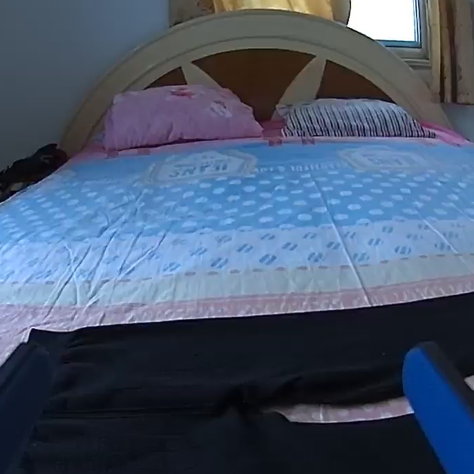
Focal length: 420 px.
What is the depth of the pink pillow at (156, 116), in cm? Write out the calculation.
Actual size ≈ 57.7 cm
Edge pixels: (103, 122), (251, 108)
Size in pixels = √((251 − 103)² + (122 − 108)²) = 149 px
Depth = focal length × actual size ÷ size in pixels = 420 × 57.7 ÷ 149 = 162.6 cm
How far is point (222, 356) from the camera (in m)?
0.418
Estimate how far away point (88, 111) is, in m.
1.919
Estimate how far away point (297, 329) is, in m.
0.457
